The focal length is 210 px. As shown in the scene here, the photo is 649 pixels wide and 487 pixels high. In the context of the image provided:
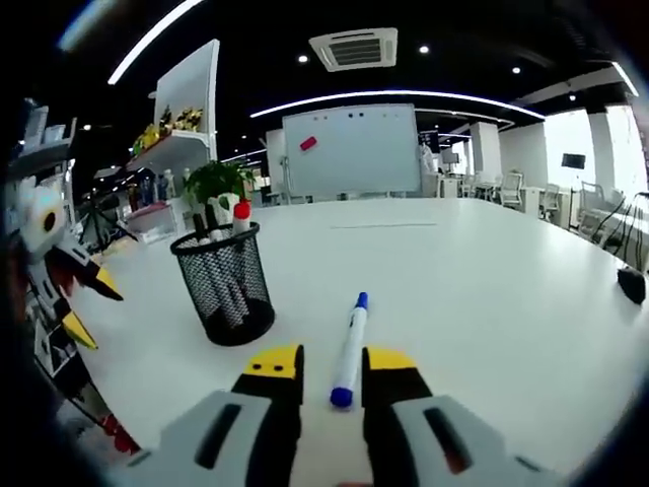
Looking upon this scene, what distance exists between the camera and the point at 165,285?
11.43 inches

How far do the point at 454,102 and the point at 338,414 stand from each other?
5.771 metres

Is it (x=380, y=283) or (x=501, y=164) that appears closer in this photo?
(x=380, y=283)

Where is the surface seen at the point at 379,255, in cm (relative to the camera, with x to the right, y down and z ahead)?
(7.3, 1.9, 34.9)

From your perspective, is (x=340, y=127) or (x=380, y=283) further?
(x=340, y=127)

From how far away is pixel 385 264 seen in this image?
0.313 metres

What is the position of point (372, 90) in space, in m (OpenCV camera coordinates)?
(0.707, -2.917, 3.269)

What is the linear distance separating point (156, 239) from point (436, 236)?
1.011m

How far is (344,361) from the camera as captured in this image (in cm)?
13.3

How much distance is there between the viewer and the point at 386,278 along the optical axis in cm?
26.9

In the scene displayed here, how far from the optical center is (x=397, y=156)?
1.237m

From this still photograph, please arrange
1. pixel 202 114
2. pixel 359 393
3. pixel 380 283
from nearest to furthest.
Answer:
pixel 359 393, pixel 380 283, pixel 202 114

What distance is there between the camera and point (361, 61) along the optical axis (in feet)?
6.494

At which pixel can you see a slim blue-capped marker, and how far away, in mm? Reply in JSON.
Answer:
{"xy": [349, 348], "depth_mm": 145}

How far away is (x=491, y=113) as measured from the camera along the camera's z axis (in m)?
3.685

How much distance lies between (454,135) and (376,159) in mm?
5983

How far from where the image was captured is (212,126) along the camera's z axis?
1.023m

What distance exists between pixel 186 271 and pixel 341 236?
1.174 ft
